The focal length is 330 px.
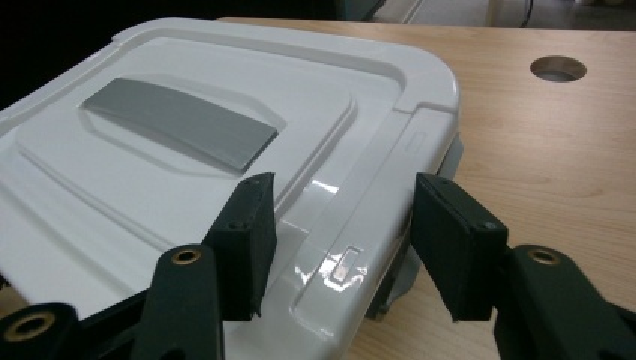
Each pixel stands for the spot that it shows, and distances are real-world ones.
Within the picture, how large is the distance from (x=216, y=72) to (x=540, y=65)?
352 millimetres

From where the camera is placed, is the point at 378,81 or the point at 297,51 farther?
the point at 297,51

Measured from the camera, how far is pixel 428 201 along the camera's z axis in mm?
87

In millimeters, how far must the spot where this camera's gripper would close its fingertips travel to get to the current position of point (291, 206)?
24

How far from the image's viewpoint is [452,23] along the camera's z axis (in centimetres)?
170.8

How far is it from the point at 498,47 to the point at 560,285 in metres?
0.411

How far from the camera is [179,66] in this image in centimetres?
23.8

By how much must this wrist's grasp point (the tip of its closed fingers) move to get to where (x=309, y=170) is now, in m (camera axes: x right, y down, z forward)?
(-0.012, -0.011, 0.032)

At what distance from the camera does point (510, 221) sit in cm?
23.9

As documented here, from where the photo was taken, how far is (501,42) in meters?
0.391

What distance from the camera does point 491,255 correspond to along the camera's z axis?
6.9cm

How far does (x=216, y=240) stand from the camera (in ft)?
0.230

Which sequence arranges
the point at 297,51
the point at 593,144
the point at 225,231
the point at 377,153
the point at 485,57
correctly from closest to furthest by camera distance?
the point at 225,231 → the point at 377,153 → the point at 297,51 → the point at 593,144 → the point at 485,57

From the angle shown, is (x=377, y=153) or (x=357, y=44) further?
(x=357, y=44)

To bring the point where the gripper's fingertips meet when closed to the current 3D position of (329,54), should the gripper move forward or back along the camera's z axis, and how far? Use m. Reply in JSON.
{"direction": "forward", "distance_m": 0.093}

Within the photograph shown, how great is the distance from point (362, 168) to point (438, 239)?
4.1 centimetres

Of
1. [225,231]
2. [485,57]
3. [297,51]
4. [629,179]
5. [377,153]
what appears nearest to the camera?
[225,231]

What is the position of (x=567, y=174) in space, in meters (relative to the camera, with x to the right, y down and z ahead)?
(0.198, -0.004, 0.256)

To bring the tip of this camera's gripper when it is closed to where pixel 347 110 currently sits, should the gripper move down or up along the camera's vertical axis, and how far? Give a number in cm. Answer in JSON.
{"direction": "up", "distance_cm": 4.4}

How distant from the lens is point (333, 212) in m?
0.100

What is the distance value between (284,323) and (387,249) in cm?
3.4

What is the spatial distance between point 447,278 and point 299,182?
74mm

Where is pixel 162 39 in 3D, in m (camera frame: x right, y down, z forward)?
(-0.130, -0.118, 0.274)

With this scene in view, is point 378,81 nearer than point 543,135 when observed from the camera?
Yes

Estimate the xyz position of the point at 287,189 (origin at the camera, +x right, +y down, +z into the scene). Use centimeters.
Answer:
(-1.2, 0.4, 13.4)

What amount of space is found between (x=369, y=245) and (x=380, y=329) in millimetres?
142

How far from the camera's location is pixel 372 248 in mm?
90
